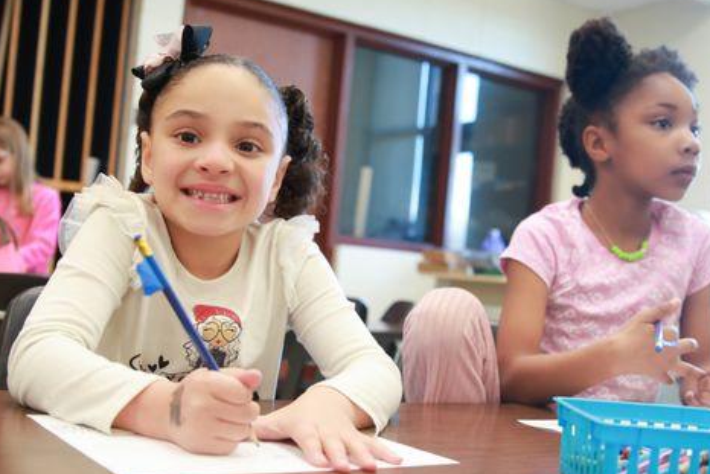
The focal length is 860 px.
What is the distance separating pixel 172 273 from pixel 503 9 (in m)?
4.56

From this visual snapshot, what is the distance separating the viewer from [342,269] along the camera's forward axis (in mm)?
4729

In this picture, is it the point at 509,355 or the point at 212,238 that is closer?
the point at 212,238

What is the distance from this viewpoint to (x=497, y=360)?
4.77 feet

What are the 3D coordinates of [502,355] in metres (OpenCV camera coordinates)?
(0.25, 0.21, 1.47)

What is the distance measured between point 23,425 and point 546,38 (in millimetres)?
5186

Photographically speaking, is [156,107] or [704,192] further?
[704,192]

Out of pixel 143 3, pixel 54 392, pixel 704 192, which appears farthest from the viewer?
pixel 704 192

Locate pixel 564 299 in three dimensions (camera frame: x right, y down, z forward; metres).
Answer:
(0.40, 0.12, 1.61)

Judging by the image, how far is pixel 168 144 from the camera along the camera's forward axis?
1.08m

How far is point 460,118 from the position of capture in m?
5.25

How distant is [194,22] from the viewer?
14.6ft

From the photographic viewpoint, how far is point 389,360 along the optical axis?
1.06 m

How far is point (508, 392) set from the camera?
1456mm

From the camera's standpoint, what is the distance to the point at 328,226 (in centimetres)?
481

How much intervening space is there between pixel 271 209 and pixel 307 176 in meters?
0.09

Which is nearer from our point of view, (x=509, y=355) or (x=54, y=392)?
(x=54, y=392)

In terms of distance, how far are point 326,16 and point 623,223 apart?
129 inches

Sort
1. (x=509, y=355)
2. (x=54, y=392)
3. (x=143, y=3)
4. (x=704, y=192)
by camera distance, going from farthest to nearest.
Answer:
(x=704, y=192) > (x=143, y=3) > (x=509, y=355) > (x=54, y=392)

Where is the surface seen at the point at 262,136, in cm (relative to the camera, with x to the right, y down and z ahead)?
(-12, -13, 111)

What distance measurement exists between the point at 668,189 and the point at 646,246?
0.39 feet

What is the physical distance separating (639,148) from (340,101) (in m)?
3.29

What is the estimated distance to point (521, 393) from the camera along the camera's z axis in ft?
4.68
